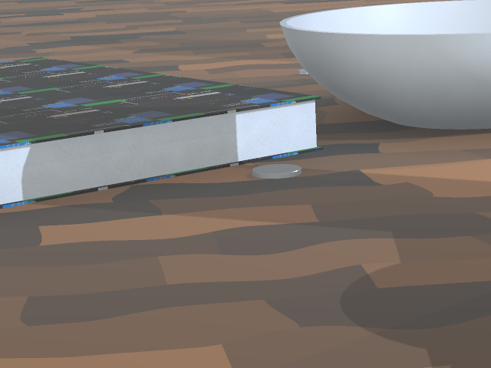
Query: Give me the depth of the coin located at [276, 171]. Report lengths in centimeters.
Result: 48.6 cm
Query: Can you tell how far the spot at pixel [465, 24] is from the camera, in centimeters?
Result: 66.6 cm
Query: Estimate depth: the spot at pixel [276, 97]. Report lengths in centimeters.
Result: 53.2 cm
